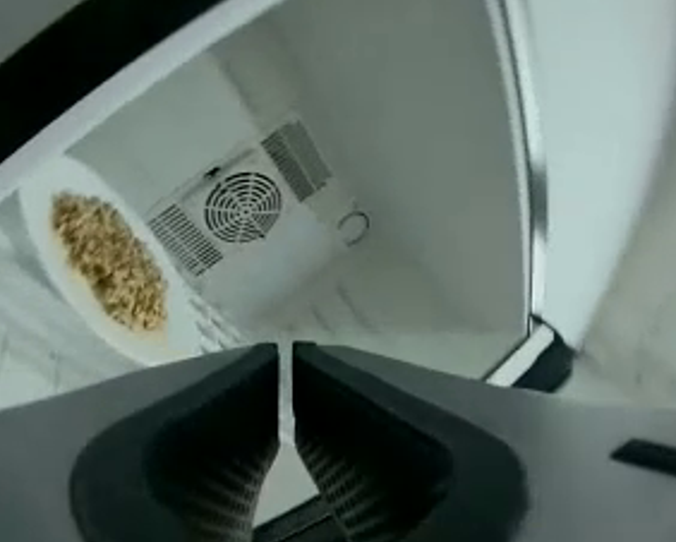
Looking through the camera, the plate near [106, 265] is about 167 mm away.
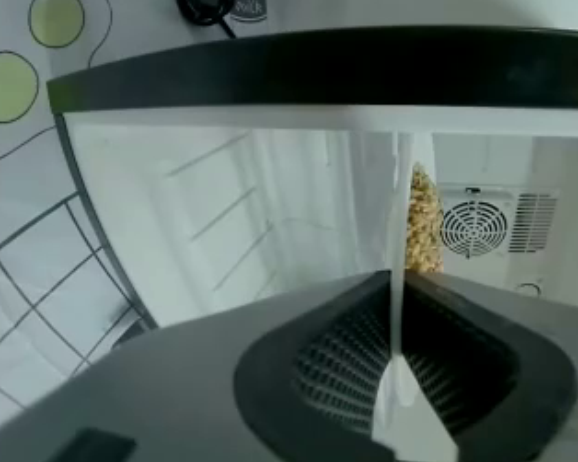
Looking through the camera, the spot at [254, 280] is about 356 mm away.
